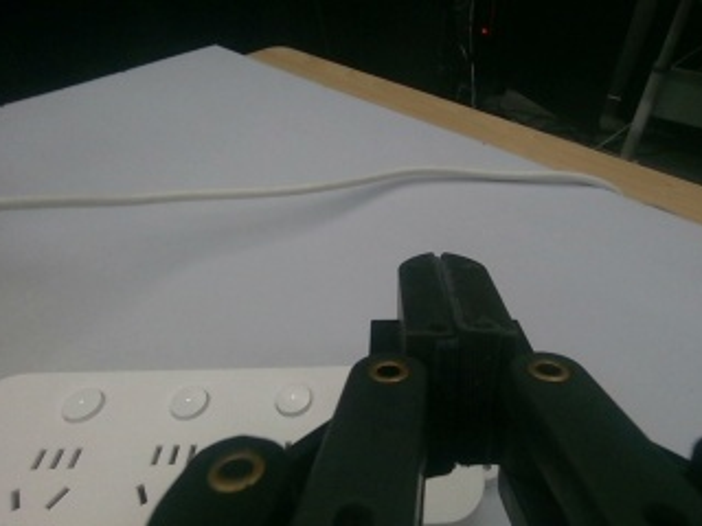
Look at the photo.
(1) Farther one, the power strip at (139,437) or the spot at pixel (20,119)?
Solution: spot at pixel (20,119)
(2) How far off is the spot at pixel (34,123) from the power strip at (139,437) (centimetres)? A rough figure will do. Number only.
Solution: 41
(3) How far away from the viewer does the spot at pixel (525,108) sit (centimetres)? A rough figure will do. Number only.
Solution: 203
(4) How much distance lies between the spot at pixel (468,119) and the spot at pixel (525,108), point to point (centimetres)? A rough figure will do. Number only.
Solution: 176
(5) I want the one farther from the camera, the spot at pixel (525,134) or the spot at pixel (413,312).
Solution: spot at pixel (525,134)
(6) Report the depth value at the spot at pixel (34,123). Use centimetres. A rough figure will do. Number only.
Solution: 47
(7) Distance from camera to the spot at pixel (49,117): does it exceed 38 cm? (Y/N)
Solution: Y.
